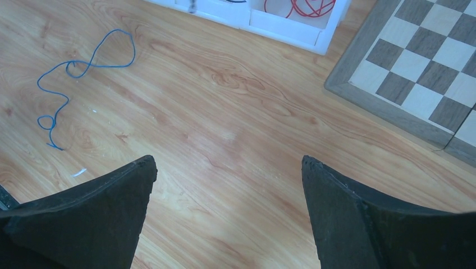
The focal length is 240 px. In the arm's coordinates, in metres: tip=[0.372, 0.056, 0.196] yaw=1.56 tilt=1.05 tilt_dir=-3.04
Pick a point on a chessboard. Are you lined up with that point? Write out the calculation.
Chessboard: pixel (403, 73)
Where the gripper would land, going straight down: (260, 167)
Error right in the image ≈ 0.172 m
Error up in the image ≈ 0.104 m
Image right, in the arm's axes = (cos(yaw), sin(yaw)) = (cos(1.56), sin(1.56)) = (0.011, 1.000)
Image up, in the arm's axes = (-sin(yaw), cos(yaw)) = (-1.000, 0.011)
Move = error right × image right + error up × image up = 0.172 × (0.011, 1.000) + 0.104 × (-1.000, 0.011) = (-0.102, 0.173) m
Target = tip + move = (0.372, 0.056) + (-0.102, 0.173) = (0.270, 0.229) m
Distance to move = √((-0.102)² + 0.173²) = 0.201 m
Lined up (within 0.02 m)? 0.201 ≥ 0.02, so no
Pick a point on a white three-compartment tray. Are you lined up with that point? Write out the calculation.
White three-compartment tray: pixel (305, 32)
Where the gripper would land, going straight down: (260, 167)
Error right in the image ≈ 0.064 m
Error up in the image ≈ 0.161 m
Image right, in the arm's axes = (cos(yaw), sin(yaw)) = (cos(1.56), sin(1.56)) = (0.011, 1.000)
Image up, in the arm's axes = (-sin(yaw), cos(yaw)) = (-1.000, 0.011)
Move = error right × image right + error up × image up = 0.064 × (0.011, 1.000) + 0.161 × (-1.000, 0.011) = (-0.160, 0.066) m
Target = tip + move = (0.372, 0.056) + (-0.160, 0.066) = (0.212, 0.122) m
Distance to move = √((-0.160)² + 0.066²) = 0.173 m
Lined up (within 0.02 m)? 0.173 ≥ 0.02, so no
